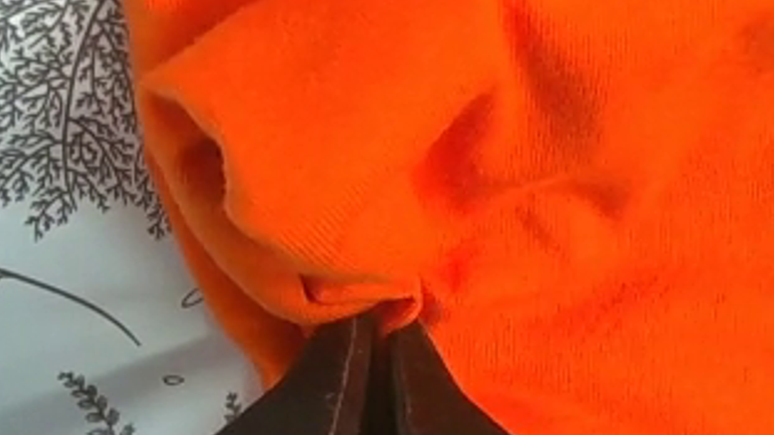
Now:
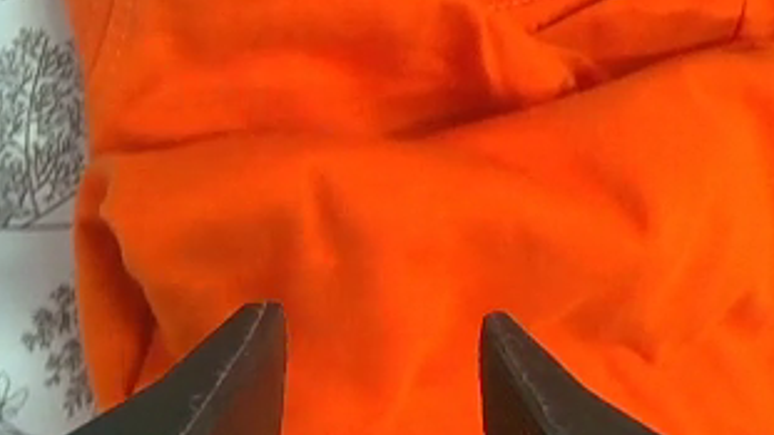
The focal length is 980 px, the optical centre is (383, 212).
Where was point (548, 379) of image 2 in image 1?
on the gripper
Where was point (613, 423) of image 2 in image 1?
on the gripper
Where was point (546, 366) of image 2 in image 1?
on the gripper
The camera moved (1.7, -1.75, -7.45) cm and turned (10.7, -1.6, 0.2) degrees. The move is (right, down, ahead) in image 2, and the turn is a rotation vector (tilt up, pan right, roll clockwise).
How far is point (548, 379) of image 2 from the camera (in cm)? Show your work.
In image 1: it moves with the camera, so can't triangulate
Estimated depth ≈ 11.1 cm
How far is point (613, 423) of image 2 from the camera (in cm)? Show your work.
In image 1: it moves with the camera, so can't triangulate
Estimated depth ≈ 9.8 cm
